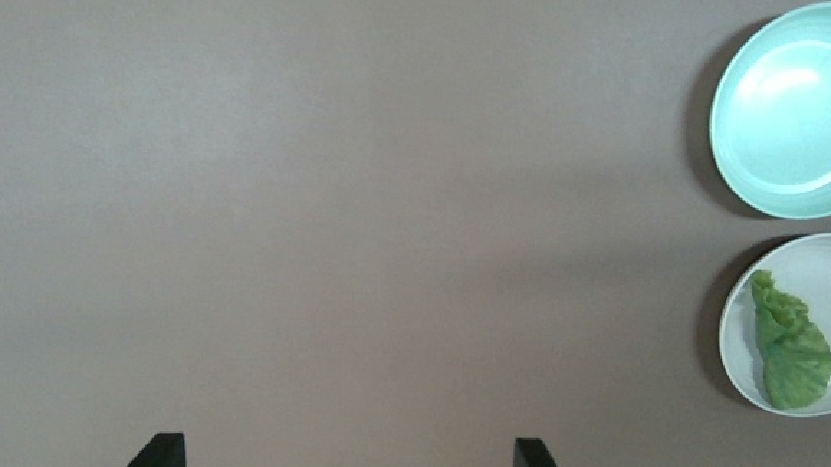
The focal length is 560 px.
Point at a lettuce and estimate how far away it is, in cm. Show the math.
Location: (791, 355)
Edge pixels: (782, 290), (805, 407)
Span in the image = sqrt((805 - 782)^2 + (407 - 290)^2) = 119 px
Real span: about 12.8 cm
Distance from the camera = focal length * real span / span in the image = 560 * 12.8 / 119 = 60.2 cm
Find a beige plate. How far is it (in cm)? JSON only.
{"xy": [735, 344], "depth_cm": 58.5}
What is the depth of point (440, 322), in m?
0.591
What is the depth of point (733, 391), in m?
0.607
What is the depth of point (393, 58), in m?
0.536
